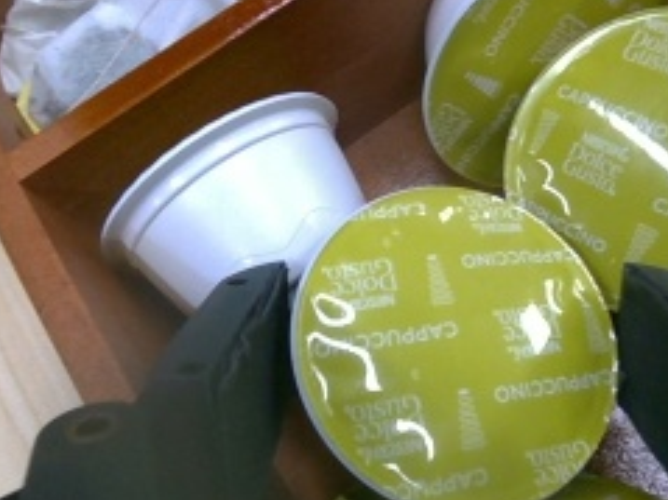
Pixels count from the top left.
From where the picture was taken, the wooden divider at (x=230, y=74) is about 12 cm away.
In the comparison between the point at (x=76, y=65) and the point at (x=624, y=115), the closer to the camera is the point at (x=624, y=115).
The Euclidean distance from the point at (x=616, y=182) to the wooden divider at (x=230, y=74) measures 7 cm.
The depth of the point at (x=233, y=325) is 8 cm.
